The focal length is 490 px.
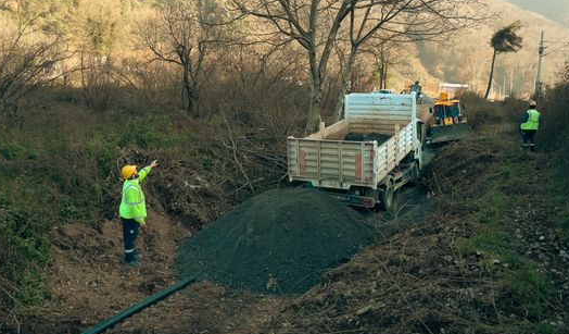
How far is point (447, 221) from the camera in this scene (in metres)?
7.96

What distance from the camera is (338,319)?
17.5 feet

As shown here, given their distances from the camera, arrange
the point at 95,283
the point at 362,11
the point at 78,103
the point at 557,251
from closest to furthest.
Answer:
the point at 557,251 → the point at 95,283 → the point at 78,103 → the point at 362,11

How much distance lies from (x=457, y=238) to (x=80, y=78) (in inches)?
605

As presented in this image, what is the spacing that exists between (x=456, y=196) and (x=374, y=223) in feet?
5.57

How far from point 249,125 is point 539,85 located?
16069 millimetres

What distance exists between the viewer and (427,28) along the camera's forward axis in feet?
48.6

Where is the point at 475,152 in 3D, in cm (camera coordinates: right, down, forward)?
(541, -40, 1356)

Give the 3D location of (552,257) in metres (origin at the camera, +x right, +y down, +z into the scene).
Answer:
(3.43, 1.16, 6.13)

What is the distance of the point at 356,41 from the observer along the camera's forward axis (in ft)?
51.2

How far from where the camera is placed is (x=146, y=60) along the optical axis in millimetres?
19305

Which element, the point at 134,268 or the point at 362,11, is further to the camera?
the point at 362,11

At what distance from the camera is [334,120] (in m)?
15.4

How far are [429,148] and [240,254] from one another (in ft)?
37.0

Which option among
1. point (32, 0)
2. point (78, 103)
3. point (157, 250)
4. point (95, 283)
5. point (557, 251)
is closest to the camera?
point (557, 251)

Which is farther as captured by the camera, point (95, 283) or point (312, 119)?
point (312, 119)

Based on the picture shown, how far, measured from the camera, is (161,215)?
10.1 metres

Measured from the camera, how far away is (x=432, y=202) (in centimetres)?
1123

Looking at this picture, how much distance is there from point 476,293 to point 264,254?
12.2 feet

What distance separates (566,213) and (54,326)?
7.39 meters

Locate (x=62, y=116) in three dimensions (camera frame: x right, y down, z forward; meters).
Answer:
(-5.95, -1.34, 13.22)

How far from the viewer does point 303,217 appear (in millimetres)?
8692

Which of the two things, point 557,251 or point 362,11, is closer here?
point 557,251
